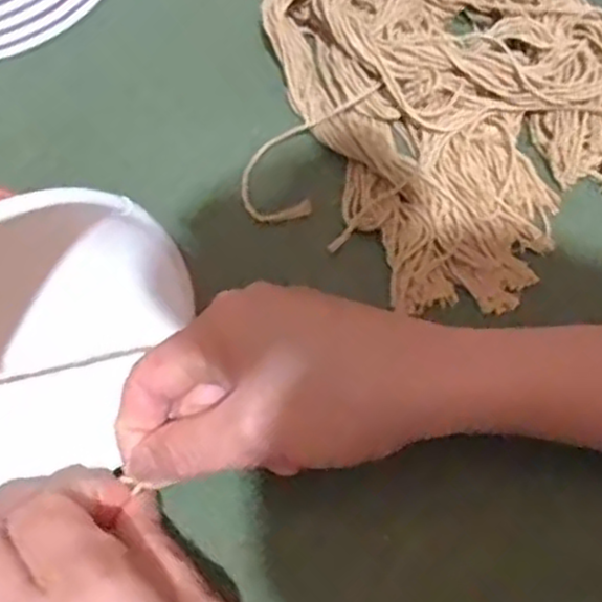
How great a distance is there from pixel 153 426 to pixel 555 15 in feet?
0.828

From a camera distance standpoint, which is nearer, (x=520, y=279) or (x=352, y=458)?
(x=352, y=458)

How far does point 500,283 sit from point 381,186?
2.73 inches

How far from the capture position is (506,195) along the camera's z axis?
33.8 centimetres

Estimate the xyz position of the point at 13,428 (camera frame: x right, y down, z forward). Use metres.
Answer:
(-0.112, 0.050, 0.332)

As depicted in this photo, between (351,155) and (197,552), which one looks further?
(351,155)

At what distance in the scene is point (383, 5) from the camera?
1.239 feet

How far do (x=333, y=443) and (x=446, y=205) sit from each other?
0.127 meters

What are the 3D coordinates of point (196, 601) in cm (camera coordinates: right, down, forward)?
(-3.2, 9.5, 25.8)

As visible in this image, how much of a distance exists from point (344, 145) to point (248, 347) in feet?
0.431

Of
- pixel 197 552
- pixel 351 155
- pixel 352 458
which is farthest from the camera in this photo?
pixel 351 155

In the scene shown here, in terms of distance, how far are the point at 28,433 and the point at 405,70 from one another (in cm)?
21.9

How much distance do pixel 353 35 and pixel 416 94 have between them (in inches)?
1.54

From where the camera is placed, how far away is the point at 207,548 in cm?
30.2

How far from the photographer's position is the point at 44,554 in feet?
0.828

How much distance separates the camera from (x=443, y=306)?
1.069 feet

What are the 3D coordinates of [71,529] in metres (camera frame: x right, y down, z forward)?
(-0.069, 0.070, 0.255)

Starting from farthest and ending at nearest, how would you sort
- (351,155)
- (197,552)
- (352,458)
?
1. (351,155)
2. (197,552)
3. (352,458)

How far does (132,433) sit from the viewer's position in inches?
11.71

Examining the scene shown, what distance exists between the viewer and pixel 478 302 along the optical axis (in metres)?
0.323

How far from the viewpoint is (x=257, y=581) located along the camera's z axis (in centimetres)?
29.2

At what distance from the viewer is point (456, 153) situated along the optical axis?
0.348 metres
